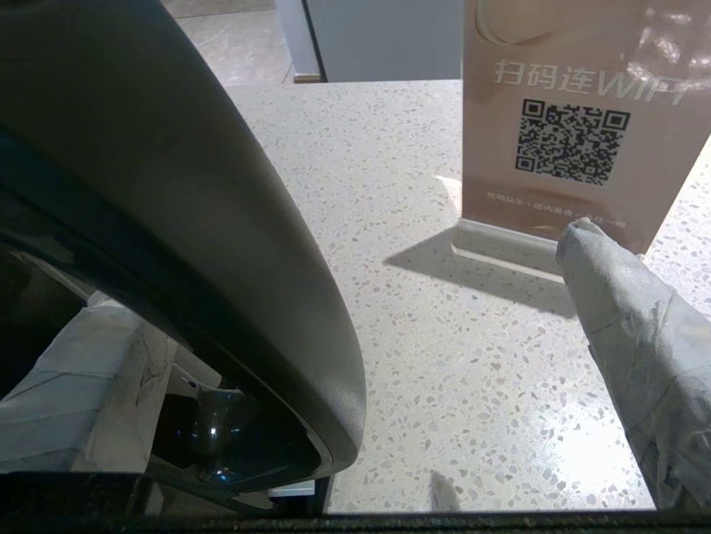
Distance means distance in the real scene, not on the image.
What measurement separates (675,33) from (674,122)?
3.3 centimetres

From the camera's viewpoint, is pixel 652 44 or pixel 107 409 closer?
pixel 107 409

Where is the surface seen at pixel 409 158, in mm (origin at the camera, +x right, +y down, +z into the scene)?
(38, -77, 337)

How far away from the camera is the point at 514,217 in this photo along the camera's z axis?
25.4cm

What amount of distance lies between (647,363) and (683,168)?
0.151 m

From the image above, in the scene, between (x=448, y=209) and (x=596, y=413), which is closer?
(x=596, y=413)

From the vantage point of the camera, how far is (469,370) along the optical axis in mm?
246

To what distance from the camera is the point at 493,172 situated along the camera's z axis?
0.784 feet

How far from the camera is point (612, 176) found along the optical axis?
0.695 feet

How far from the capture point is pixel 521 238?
0.270m

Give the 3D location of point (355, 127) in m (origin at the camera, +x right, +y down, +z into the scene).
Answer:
(0.000, -0.108, 0.369)

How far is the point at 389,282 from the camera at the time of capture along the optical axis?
0.283 metres

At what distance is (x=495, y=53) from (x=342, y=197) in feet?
0.509

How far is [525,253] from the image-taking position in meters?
0.271

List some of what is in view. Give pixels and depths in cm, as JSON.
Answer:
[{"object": "pink WiFi QR sign", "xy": [589, 126], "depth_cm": 19.8}]

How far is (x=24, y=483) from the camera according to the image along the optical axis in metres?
0.059

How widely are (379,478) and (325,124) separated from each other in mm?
265

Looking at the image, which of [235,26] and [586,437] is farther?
[235,26]
